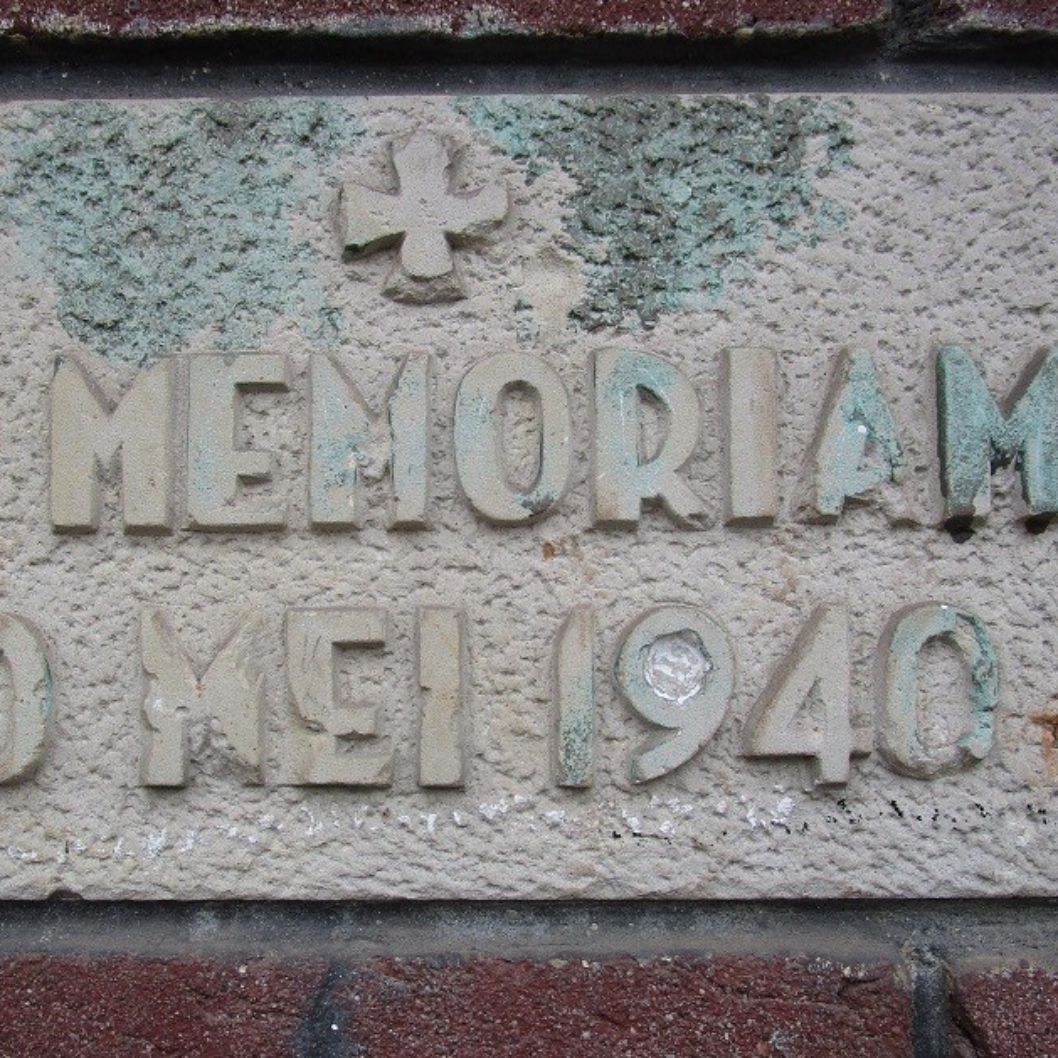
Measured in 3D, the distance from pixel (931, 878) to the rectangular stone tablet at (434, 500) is 0.137 m.
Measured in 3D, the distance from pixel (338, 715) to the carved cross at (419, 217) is 0.111 m.
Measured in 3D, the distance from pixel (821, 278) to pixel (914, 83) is 0.051 m.
